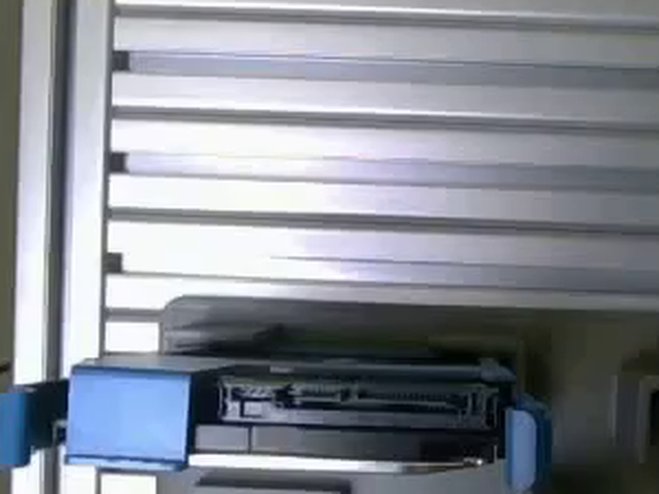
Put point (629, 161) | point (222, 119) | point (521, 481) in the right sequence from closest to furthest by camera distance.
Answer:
point (521, 481)
point (629, 161)
point (222, 119)

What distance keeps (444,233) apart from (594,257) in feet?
0.19

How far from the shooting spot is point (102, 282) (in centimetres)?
36.0

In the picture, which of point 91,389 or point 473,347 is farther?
point 473,347

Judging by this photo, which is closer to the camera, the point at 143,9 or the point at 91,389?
the point at 91,389

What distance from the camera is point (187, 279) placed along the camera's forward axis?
1.160 ft

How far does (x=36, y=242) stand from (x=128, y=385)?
187mm

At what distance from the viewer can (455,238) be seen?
33.7cm

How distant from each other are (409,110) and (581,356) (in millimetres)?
117

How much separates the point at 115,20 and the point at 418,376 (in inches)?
9.12

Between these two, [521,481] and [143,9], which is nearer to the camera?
[521,481]

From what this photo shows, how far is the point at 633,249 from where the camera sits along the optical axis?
1.074 ft

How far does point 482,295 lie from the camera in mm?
334

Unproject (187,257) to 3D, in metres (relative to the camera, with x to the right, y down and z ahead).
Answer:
(-0.055, 0.005, 0.354)

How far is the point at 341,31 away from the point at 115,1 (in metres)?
0.09

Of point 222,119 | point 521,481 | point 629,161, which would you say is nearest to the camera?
point 521,481

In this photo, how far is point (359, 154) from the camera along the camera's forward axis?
0.34 m

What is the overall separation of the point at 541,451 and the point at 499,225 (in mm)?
159

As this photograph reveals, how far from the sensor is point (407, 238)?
34.0 cm

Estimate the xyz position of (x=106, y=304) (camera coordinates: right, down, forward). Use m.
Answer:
(-0.087, 0.023, 0.360)

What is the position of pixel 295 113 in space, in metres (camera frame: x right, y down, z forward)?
(-0.012, -0.052, 0.350)

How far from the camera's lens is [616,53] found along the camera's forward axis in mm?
332

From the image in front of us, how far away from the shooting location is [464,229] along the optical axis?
1.106 ft
